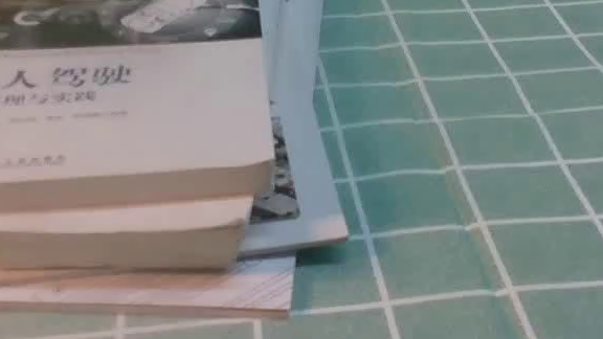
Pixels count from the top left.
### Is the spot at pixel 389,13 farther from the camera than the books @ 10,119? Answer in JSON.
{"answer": true}

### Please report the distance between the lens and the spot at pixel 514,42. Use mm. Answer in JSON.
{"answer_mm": 455}

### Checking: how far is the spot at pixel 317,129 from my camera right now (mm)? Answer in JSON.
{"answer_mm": 380}

